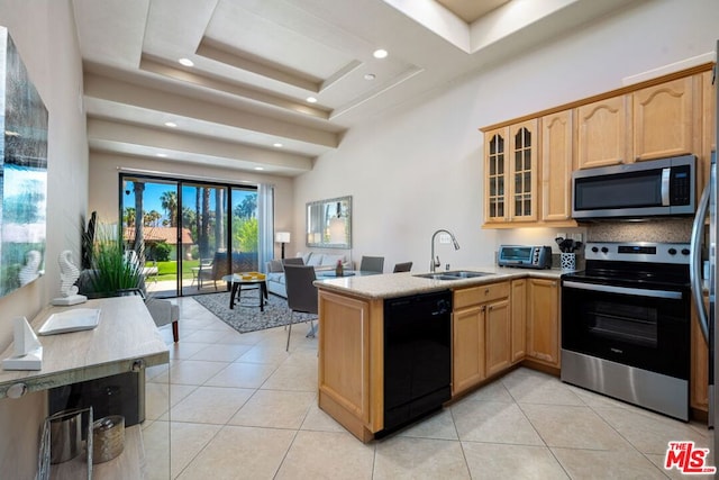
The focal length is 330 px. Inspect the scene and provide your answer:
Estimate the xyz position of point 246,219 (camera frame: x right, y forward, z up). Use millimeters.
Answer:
(-2599, 7512, 465)

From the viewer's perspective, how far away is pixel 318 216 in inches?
272

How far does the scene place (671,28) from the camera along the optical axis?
2.57m

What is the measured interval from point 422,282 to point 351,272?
257cm

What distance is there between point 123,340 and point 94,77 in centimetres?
434

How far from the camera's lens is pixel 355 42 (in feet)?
11.3

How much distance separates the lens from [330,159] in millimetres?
6602

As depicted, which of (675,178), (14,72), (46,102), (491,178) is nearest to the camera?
(14,72)

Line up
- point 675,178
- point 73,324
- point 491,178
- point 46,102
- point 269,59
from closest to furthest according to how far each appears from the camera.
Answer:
point 73,324 → point 46,102 → point 675,178 → point 491,178 → point 269,59

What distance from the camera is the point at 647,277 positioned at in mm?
2439

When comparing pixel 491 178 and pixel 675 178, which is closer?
pixel 675 178

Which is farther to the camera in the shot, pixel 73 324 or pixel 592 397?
pixel 592 397

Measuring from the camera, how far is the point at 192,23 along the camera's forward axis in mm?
3135

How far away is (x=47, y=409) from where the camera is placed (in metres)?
1.79

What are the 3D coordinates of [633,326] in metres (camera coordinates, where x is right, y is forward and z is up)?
(1.94, 2.31, -0.61)

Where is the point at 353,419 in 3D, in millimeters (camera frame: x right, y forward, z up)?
(-38, 2000, -1102)

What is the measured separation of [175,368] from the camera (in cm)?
299

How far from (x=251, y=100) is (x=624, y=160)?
4445 mm

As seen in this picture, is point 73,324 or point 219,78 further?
point 219,78

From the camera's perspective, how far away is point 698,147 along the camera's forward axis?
7.18 ft

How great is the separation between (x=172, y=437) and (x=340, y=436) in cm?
101

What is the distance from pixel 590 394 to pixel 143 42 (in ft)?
17.2

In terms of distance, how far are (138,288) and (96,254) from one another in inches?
16.5
